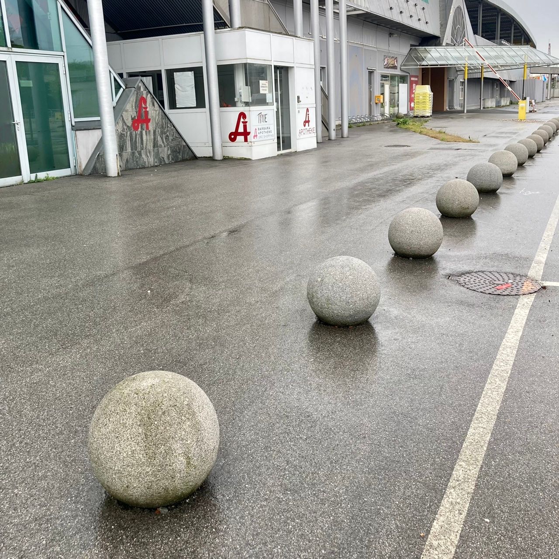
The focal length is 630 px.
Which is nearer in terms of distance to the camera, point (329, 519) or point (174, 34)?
point (329, 519)

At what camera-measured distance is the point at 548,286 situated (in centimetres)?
723

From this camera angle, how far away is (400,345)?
5684 mm

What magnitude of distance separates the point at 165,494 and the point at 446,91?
59.7m

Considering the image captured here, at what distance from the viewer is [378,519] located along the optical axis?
3330mm

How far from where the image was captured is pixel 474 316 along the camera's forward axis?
250 inches

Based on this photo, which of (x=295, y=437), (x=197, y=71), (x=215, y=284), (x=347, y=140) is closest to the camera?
(x=295, y=437)

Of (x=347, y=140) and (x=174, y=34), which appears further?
(x=347, y=140)

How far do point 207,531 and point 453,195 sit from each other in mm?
8944

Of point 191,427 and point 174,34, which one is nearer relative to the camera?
point 191,427

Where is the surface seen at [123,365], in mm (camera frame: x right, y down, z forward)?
(-1321, 732, 5312)

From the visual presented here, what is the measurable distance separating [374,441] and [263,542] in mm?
1170

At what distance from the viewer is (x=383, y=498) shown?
3506 mm

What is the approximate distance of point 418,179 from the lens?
16297 mm

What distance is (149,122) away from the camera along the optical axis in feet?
65.6

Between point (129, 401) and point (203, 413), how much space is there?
0.42 metres

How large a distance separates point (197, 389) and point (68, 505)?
3.13ft

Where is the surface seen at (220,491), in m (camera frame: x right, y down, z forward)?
(-0.34, 1.22, 3.62)

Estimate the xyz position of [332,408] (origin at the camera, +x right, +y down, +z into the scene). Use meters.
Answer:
(0.38, 0.93, 4.54)

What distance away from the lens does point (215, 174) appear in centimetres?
1806

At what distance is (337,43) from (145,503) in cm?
3684

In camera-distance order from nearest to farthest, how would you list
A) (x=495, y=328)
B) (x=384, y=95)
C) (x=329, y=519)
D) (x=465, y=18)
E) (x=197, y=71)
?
(x=329, y=519)
(x=495, y=328)
(x=197, y=71)
(x=384, y=95)
(x=465, y=18)

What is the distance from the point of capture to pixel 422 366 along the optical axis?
5215 mm
